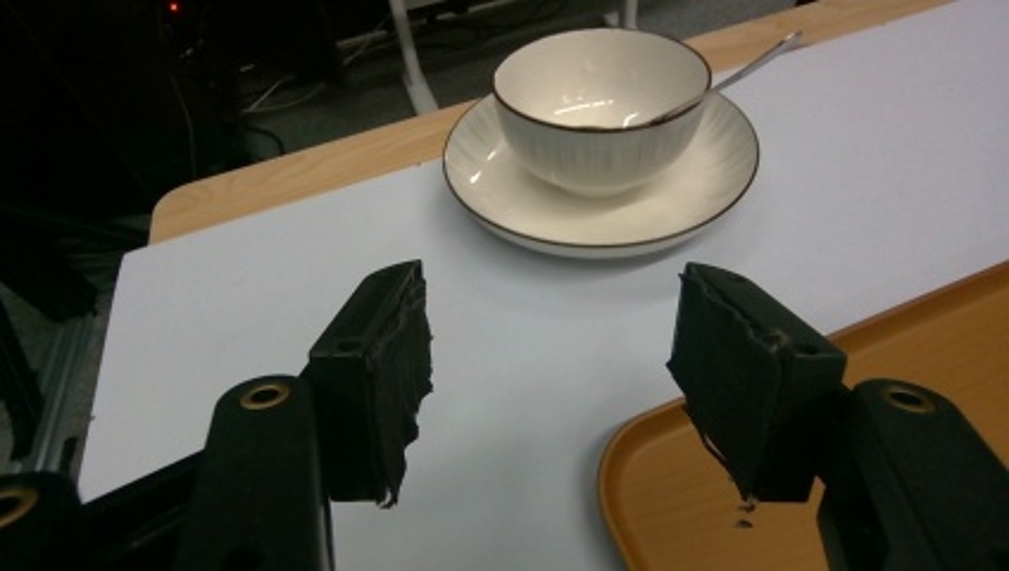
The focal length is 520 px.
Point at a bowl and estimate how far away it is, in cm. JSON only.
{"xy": [586, 82], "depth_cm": 31.8}
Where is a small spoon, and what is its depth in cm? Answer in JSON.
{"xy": [776, 53], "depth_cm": 42.1}
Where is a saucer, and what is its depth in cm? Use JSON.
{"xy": [558, 222], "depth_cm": 29.8}
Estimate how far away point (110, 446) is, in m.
0.244
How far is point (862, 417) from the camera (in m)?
0.066
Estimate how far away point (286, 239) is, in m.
0.327
